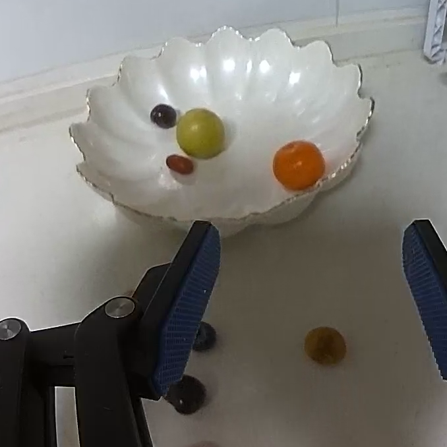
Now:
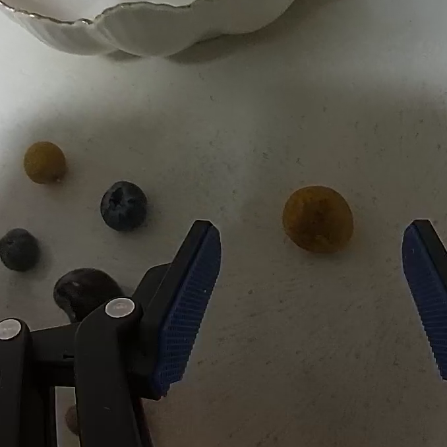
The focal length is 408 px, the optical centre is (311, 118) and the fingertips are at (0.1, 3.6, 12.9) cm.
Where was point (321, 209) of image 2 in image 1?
[328, 340]
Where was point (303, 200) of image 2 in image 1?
[316, 334]
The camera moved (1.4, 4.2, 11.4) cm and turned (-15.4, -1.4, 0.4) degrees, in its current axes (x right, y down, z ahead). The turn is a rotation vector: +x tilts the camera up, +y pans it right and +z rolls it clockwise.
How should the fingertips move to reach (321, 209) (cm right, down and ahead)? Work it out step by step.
In image 1: (328, 340)
Lens distortion: too large to triangulate
Depth ≈ 15.0 cm
Right of the camera = (x - centre x) × depth / focal length = (321 - 311) × 15.0 / 408 = 0.4 cm
Down from the camera = (y - centre y) × depth / focal length = (209 - 118) × 15.0 / 408 = 3.3 cm
From the fingertips = (right, down, depth) - fingertips = (0.4, 3.3, 15.0) - (0.1, 3.6, 12.9) = (0.3, -0.3, 2.1) cm
Between the fingers? no
